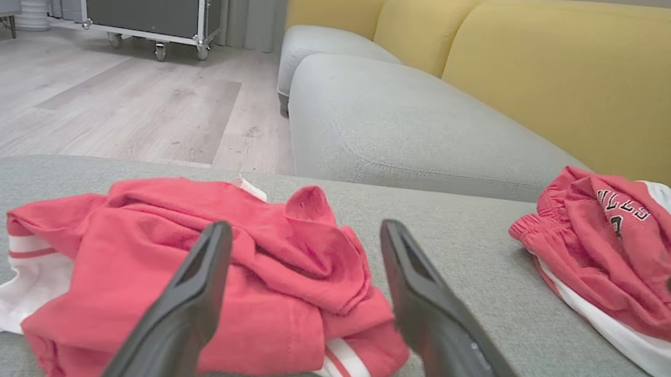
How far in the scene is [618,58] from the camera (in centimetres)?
85.5

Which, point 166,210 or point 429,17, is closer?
point 166,210

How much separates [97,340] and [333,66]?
3.893 ft

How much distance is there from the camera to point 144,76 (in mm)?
1953

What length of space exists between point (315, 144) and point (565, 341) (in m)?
0.62

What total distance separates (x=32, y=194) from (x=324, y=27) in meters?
2.39

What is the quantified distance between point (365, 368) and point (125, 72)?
219.4 cm

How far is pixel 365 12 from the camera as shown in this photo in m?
2.58

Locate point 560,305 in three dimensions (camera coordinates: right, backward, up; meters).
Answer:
(0.166, -0.290, -0.087)

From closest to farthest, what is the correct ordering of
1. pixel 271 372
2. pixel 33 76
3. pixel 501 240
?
pixel 271 372, pixel 501 240, pixel 33 76

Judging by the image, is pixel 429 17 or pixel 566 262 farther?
pixel 429 17

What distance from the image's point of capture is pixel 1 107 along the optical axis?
4.155 ft

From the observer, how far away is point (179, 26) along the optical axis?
7.316 ft

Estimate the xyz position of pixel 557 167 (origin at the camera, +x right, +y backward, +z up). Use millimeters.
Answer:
(409, -736, 38)

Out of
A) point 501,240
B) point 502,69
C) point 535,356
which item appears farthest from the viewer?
point 502,69

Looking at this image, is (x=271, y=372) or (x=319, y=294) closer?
(x=271, y=372)

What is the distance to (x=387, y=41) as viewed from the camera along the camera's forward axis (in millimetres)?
2310

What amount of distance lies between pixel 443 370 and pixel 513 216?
0.40 m

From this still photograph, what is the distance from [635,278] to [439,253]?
0.429ft

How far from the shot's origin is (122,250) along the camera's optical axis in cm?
17.6

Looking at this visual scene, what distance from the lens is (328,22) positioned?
102.19 inches

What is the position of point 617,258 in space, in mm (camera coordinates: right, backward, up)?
(207, -290, -52)

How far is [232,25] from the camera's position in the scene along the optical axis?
10.577 ft
